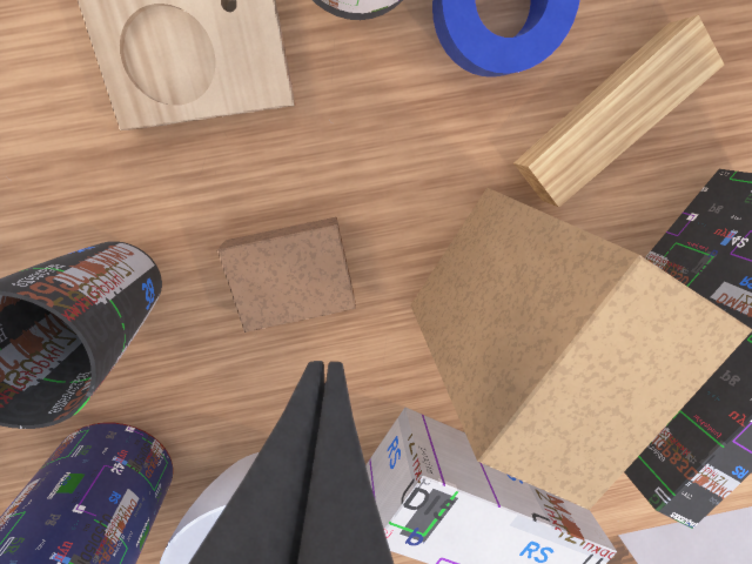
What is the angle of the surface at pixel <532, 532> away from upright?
90 degrees
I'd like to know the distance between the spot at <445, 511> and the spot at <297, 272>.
15cm
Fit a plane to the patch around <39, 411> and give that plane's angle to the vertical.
2 degrees
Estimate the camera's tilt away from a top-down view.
21 degrees
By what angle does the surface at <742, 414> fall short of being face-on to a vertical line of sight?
89 degrees
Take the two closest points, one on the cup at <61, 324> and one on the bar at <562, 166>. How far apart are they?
19cm
